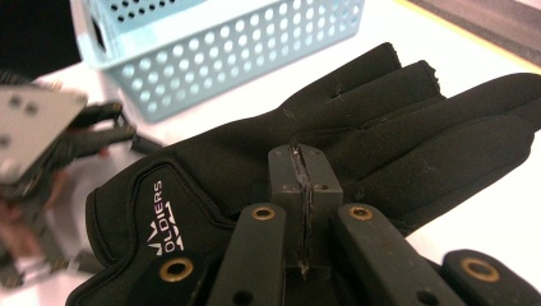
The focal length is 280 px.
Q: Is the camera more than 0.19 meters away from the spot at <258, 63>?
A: yep
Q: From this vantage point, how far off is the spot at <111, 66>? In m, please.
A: 0.221 meters
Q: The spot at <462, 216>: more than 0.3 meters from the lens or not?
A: nope
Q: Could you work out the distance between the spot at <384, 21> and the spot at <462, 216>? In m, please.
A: 0.251 meters
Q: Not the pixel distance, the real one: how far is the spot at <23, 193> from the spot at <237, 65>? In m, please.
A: 0.200 meters
